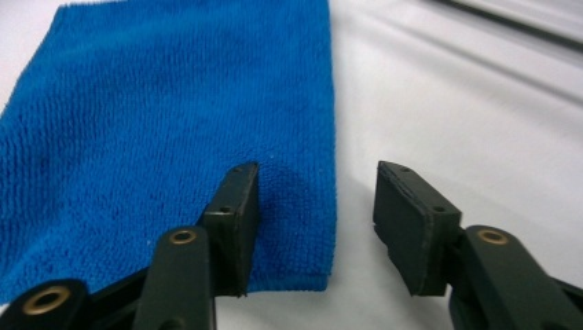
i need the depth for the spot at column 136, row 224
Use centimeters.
10.5cm
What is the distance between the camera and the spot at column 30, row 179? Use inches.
4.6in
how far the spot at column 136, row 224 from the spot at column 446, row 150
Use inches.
4.8in
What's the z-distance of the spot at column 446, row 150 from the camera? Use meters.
0.120m
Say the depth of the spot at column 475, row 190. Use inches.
4.4in
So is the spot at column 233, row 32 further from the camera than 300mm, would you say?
no
